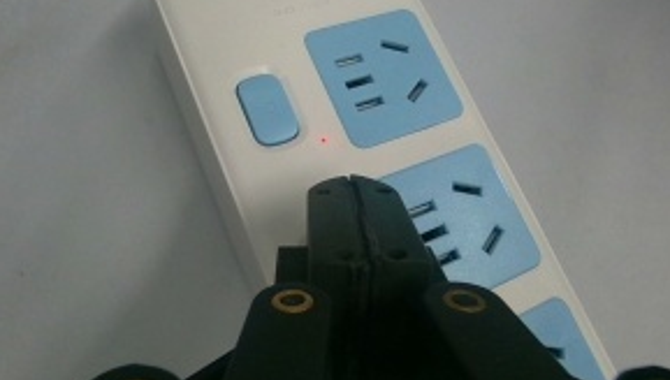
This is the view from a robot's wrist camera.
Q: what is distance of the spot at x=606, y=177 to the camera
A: Approx. 179 mm.
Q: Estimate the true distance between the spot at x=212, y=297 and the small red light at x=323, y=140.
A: Approx. 51 mm.
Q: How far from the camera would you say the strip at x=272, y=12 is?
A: Approx. 129 mm.
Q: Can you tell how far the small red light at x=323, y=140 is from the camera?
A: Approx. 122 mm.
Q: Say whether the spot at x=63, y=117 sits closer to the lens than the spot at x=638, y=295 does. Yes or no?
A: Yes.
